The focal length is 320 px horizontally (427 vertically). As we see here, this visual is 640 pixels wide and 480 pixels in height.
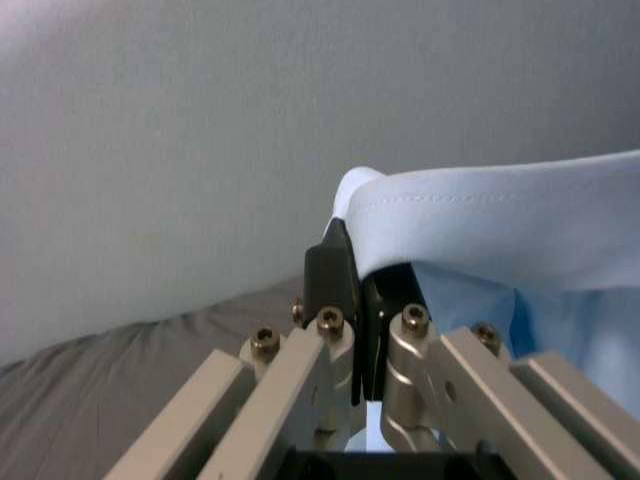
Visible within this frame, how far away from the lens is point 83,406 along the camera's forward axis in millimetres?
450

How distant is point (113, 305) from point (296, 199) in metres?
0.38

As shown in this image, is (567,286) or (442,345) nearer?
(442,345)

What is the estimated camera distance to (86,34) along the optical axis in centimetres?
36.5

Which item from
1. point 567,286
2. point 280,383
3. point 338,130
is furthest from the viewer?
point 338,130

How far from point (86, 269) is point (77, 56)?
0.27m

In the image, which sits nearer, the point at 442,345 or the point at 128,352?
the point at 442,345

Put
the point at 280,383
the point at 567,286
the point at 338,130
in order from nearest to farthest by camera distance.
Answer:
the point at 280,383, the point at 567,286, the point at 338,130

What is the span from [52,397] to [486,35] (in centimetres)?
69.5

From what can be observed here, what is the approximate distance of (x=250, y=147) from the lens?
42.2 centimetres

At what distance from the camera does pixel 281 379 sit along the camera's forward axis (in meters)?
0.07

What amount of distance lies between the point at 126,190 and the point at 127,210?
0.089 feet

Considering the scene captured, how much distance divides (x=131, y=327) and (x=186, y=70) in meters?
0.37

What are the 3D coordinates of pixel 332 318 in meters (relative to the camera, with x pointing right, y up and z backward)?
(0.005, -0.018, -0.099)

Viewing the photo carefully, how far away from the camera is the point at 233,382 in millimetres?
76

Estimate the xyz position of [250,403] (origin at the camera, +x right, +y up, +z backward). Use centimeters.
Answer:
(-1.4, -2.6, -6.9)

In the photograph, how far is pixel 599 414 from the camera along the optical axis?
65 mm

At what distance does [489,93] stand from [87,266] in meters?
0.62

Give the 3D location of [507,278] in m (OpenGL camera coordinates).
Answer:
(0.074, -0.011, -0.126)

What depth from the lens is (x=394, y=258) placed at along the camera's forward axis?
115 millimetres

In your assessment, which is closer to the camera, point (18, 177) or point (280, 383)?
point (280, 383)

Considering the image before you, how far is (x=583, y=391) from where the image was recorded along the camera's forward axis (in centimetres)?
7.0

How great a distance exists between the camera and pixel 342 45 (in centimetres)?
35.9
